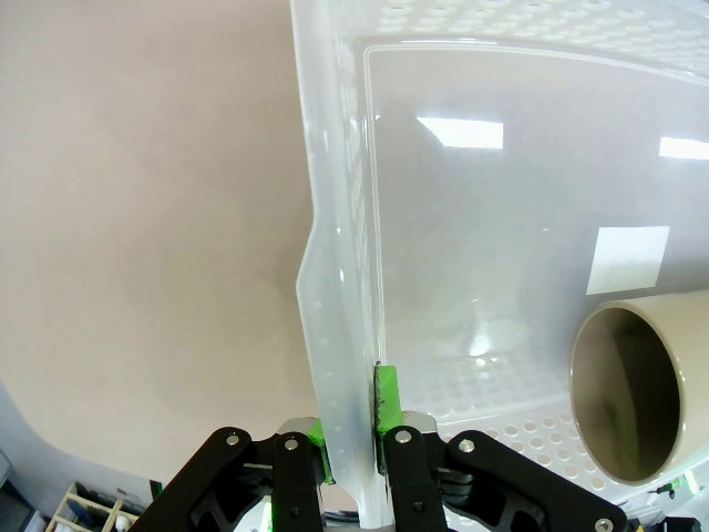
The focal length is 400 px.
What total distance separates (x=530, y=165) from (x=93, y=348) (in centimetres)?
29.7

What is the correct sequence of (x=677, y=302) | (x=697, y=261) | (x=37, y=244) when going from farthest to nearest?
(x=37, y=244)
(x=697, y=261)
(x=677, y=302)

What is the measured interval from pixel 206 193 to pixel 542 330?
195 mm

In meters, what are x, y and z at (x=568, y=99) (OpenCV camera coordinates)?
(0.095, -0.076, 0.149)

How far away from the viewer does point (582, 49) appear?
0.137m

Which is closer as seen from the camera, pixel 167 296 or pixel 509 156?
pixel 509 156

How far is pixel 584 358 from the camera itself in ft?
0.683

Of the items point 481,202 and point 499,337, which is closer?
point 481,202

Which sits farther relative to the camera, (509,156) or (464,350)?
(464,350)

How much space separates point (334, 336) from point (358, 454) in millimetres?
41

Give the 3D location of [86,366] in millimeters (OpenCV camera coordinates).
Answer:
(-205, 73, 255)

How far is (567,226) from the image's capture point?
177 millimetres

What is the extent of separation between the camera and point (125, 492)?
2.084 m

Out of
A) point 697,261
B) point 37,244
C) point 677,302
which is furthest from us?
point 37,244

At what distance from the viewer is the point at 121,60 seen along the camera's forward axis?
0.154 m

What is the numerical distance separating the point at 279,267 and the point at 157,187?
0.076 metres

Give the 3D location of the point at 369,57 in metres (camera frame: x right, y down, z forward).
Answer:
(0.006, -0.087, 0.147)

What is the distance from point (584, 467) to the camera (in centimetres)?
17.1

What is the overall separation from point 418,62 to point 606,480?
0.219 metres

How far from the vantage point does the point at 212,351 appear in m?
0.233

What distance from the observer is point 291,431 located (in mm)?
108

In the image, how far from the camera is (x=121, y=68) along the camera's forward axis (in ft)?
0.510

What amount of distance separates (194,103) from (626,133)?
0.672 ft
